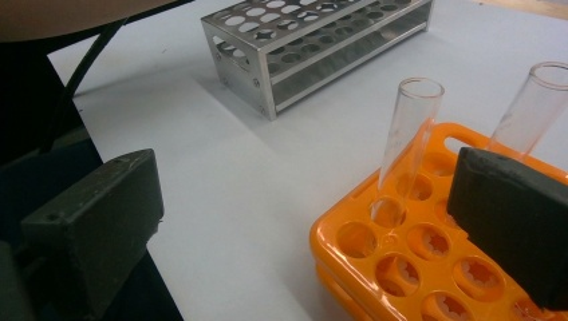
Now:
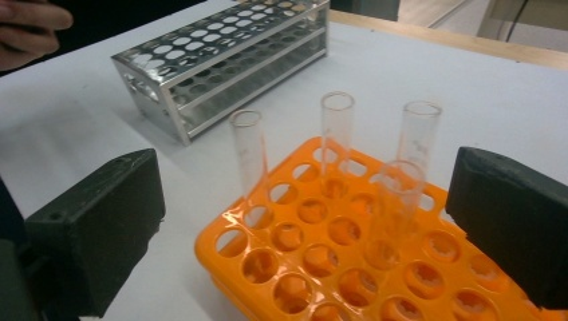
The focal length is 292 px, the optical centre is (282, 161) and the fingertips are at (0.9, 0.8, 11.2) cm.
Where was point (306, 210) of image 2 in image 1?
[441, 210]
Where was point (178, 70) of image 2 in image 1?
[276, 34]
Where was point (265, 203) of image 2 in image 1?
[394, 195]
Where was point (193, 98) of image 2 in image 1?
[286, 67]
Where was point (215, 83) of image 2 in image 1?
[310, 52]
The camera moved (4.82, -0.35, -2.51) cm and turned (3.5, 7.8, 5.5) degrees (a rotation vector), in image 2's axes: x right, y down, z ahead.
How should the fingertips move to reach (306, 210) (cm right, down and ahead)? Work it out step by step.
In image 1: (441, 210)
Lens distortion: small
With the camera's turn undone = (441, 210) rotated by (-3.5, -7.8, -5.5) degrees = (399, 212)
Shift in x = 399 − 306 = 93 px
Pixels from centre = 399 − 282 = 117 px
Depth = (focal length × move right − pixels from centre × move ahead) / shift = (292 × 4.82 − 117 × (-2.51)) / 93 = (1407.44 − (-293.67)) / 93 = 1701.11 / 93 = 18.3 cm
Right of the camera = (x − centre x) × depth / focal length = (306 − 282) × 18.3 / 292 = 1.5 cm
Down from the camera = (y − centre y) × depth / focal length = (210 − 161) × 18.3 / 292 = 3.1 cm
From the fingertips = (right, down, depth) − fingertips = (1.5, 3.1, 18.3) − (0.9, 0.8, 11.2) = (0.6, 2.3, 7.1) cm
Between the fingers? no
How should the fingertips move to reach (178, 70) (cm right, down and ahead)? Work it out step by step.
In image 1: (276, 34)
Lens distortion: small
With the camera's turn undone = (276, 34) rotated by (-3.5, -7.8, -5.5) degrees = (225, 56)
Shift in x = 225 − 178 = 47 px
Pixels from centre = 225 − 282 = -57 px
Depth = (focal length × move right − pixels from centre × move ahead) / shift = (292 × 4.82 − (-57) × (-2.51)) / 47 = (1407.44 − 143.07) / 47 = 1264.37 / 47 = 26.9 cm
Right of the camera = (x − centre x) × depth / focal length = (178 − 282) × 26.9 / 292 = -9.6 cm
Down from the camera = (y − centre y) × depth / focal length = (70 − 161) × 26.9 / 292 = -8.4 cm
From the fingertips = (right, down, depth) − fingertips = (-9.6, -8.4, 26.9) − (0.9, 0.8, 11.2) = (-10.5, -9.2, 15.7) cm
Between the fingers? no
